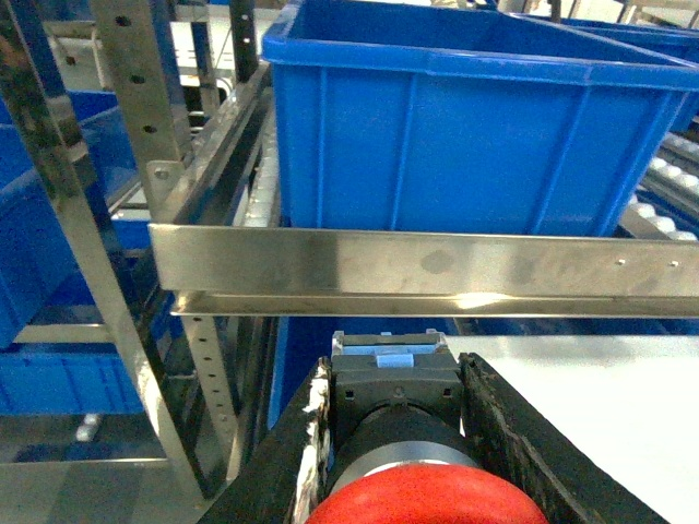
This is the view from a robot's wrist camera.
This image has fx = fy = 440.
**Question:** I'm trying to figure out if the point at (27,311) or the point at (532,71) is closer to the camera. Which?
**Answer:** That's the point at (532,71).

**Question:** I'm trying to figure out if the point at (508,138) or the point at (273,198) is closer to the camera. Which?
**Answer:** That's the point at (508,138).

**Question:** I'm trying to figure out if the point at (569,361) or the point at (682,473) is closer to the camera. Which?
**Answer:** That's the point at (682,473).

